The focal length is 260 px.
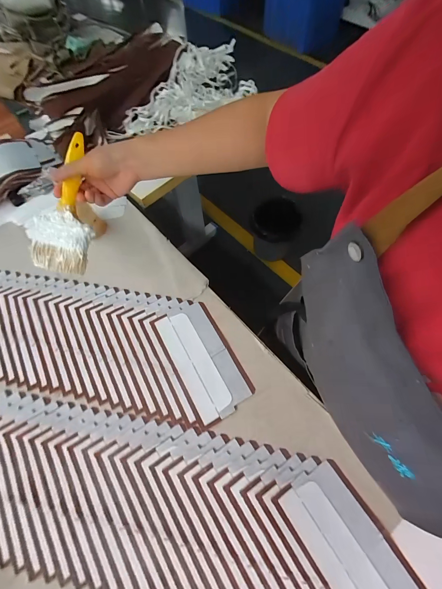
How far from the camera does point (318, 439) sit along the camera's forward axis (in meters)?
0.466

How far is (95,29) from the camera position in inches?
44.74

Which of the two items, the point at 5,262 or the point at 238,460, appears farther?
the point at 5,262

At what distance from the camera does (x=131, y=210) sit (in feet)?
2.312

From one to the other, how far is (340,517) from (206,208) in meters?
1.418

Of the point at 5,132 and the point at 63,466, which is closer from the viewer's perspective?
the point at 63,466

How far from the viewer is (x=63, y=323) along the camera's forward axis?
0.575m

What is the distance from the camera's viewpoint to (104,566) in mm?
406

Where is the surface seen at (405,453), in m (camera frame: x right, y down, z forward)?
(0.139, 0.120, 0.193)

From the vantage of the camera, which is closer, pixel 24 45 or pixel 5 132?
pixel 5 132

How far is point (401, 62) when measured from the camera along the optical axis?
0.476ft

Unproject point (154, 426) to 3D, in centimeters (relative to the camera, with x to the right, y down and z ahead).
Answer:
(-12.6, 25.2, 48.8)

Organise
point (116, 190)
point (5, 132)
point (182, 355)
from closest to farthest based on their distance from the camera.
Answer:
point (116, 190) → point (182, 355) → point (5, 132)

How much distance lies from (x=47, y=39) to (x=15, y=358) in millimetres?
1319

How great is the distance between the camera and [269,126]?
290 mm

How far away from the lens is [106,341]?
1.830 ft

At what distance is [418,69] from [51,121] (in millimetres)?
1085

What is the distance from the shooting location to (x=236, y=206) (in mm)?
1268

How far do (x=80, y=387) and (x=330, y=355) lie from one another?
19.82 inches

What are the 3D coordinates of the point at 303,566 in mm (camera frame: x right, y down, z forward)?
(128, 420, 394)

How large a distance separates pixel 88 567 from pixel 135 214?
719 mm

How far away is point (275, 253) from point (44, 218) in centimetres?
134.1

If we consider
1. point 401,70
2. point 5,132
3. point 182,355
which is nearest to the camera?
point 401,70
